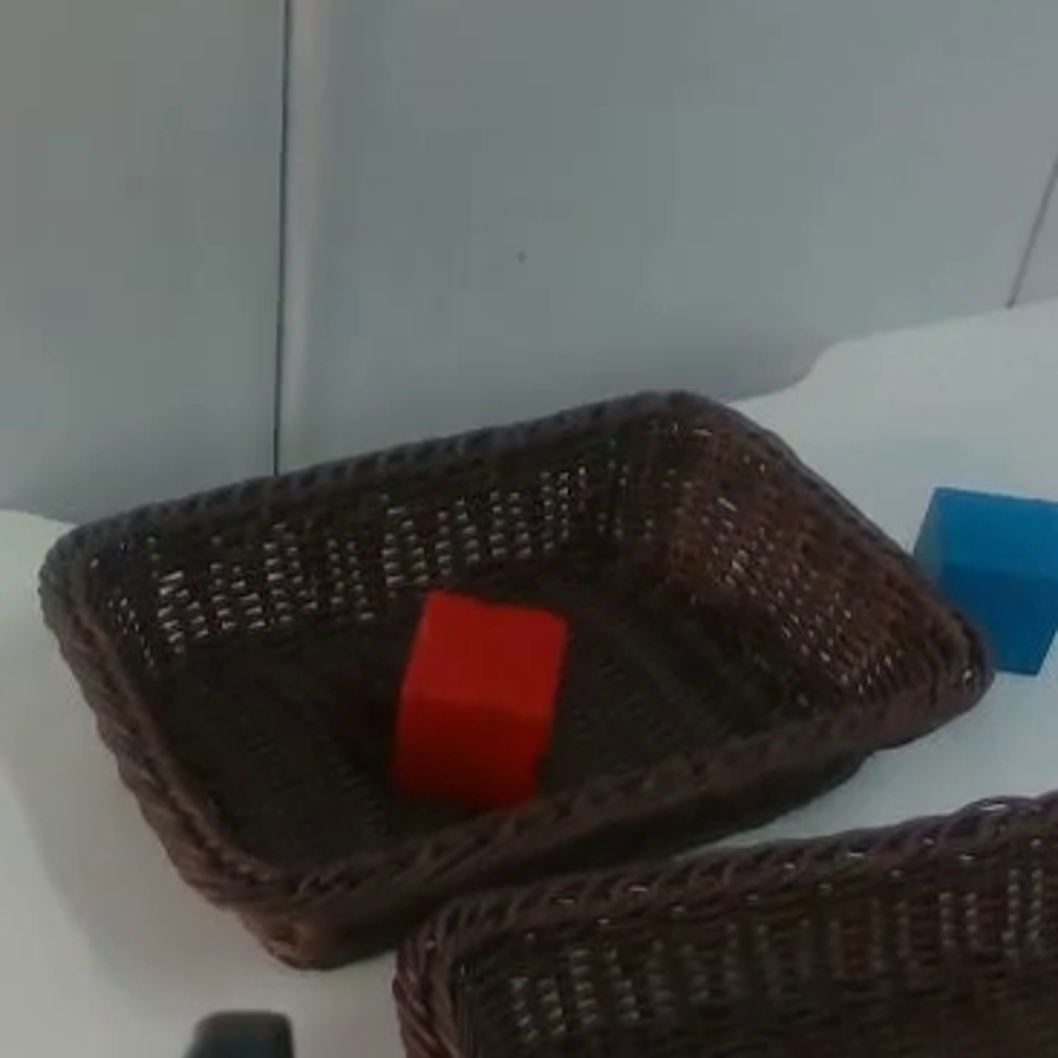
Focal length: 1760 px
Question: For the blue cube at (x=996, y=554) to have a larger x coordinate than the red cube at (x=482, y=678), which way must the x-axis increase across the image: left or right?
A. left
B. right
Answer: B. right

Question: To pan the camera from the blue cube at (x=996, y=554) toward the red cube at (x=482, y=678), which way should it not turn, left or right?
A. left
B. right
Answer: B. right

